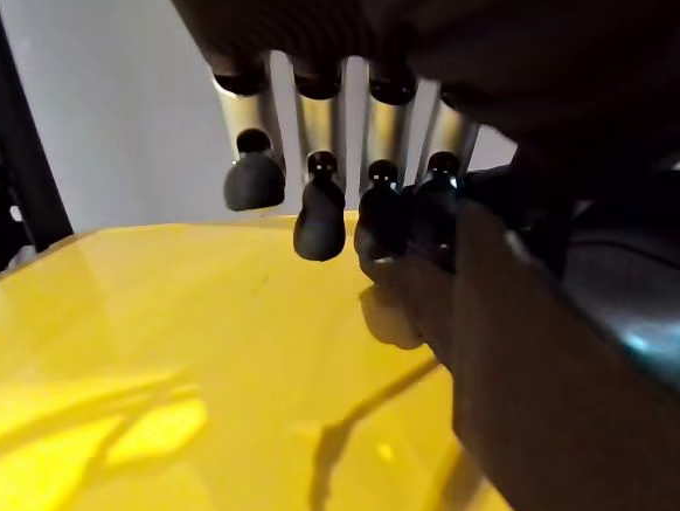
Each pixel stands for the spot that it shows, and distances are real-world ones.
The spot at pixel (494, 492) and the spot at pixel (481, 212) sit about 4.2 inches from each other.
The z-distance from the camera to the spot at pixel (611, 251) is 4.0 inches.
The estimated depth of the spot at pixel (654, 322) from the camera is 3.7 inches.
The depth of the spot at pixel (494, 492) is 4.7 inches.
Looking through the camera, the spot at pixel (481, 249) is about 2.5 inches away.
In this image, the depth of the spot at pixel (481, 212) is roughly 2.5 inches.
